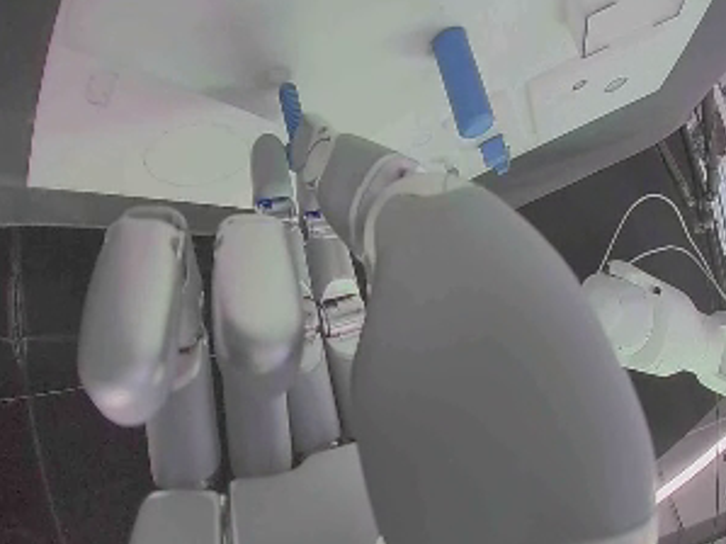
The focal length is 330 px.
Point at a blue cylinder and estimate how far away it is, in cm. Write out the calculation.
Pixel: (452, 49)
Opposite edges: (447, 31), (479, 135)
Apparent span = sqrt((479 - 447)^2 + (135 - 31)^2) = 109 px
Actual span: about 4.1 cm
Distance from the camera = focal length * actual span / apparent span = 330 * 4.1 / 109 = 12.4 cm
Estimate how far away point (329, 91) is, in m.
0.16
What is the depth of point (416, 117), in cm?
21.6
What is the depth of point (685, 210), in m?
0.60
